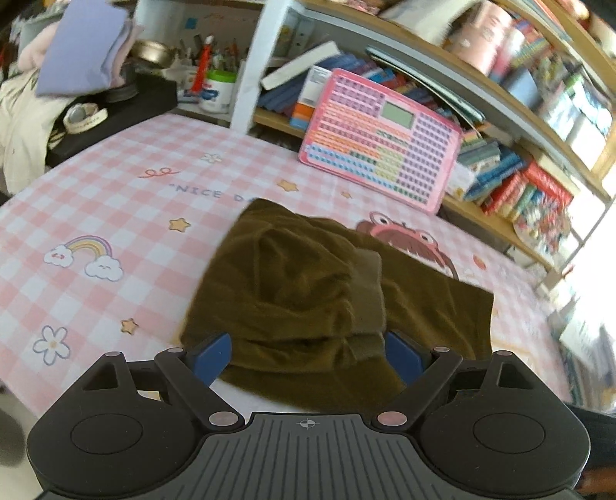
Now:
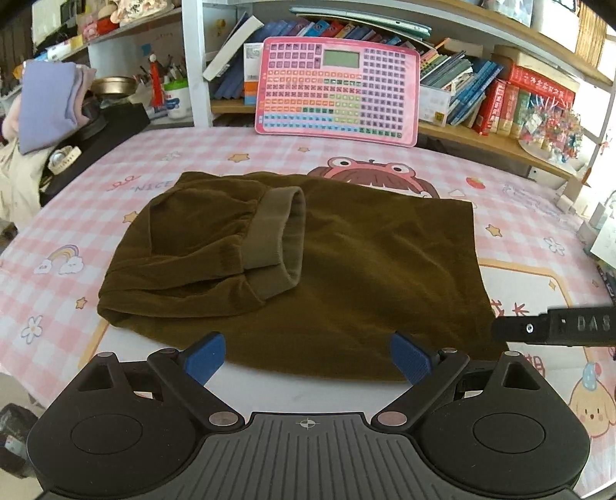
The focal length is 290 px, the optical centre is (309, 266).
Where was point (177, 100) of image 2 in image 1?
[216, 93]
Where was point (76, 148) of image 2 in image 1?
[103, 111]
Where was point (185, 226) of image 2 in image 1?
[293, 276]
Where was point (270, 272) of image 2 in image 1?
[369, 341]
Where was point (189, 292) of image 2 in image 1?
[295, 348]
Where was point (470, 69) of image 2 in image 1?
[497, 157]
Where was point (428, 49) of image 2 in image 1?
[470, 128]
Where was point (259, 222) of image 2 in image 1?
[362, 289]
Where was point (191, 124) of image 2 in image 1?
[225, 124]
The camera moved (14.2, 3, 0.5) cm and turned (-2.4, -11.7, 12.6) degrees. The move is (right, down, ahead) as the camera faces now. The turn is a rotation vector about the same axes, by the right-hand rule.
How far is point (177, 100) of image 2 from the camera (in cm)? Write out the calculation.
Match in image 1: (216, 93)
Lens distortion: too large to triangulate
Estimated depth ~ 57.5 cm
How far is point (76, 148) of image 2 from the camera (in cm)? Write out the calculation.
Match in image 1: (103, 111)
Lens distortion: too large to triangulate
Estimated depth ~ 40.7 cm
